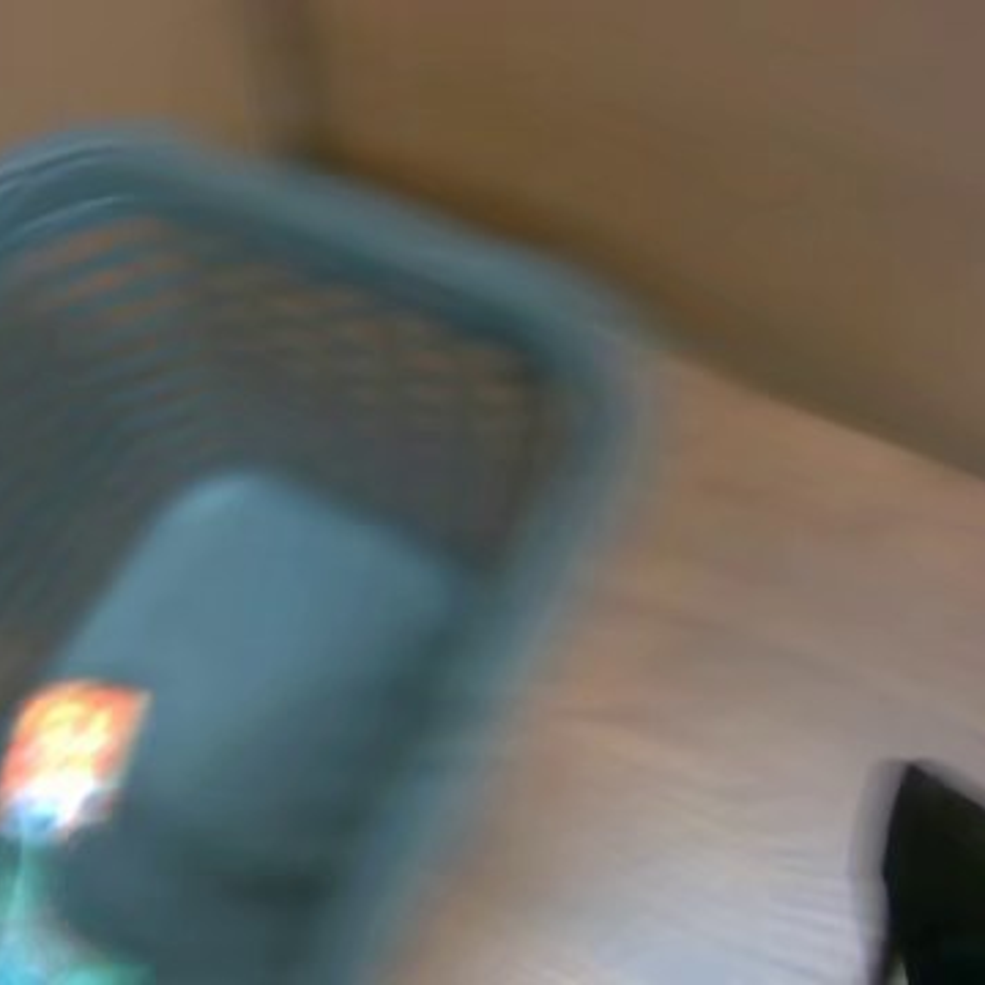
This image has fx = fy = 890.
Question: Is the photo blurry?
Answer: Yes, it's quite blurry.

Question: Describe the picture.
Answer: A blurry close view shows a blue-grey plastic basket with slotted sides on a wood-look surface beside a brown panel, with a bright orange, white and teal item at the lower left and a dark shape at the lower right.

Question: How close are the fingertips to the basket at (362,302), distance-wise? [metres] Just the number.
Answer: 0.294

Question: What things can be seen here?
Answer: A basket, a small colourful item, a pale wood-look surface, a brown wall or panel, and a dark shape at the edge.

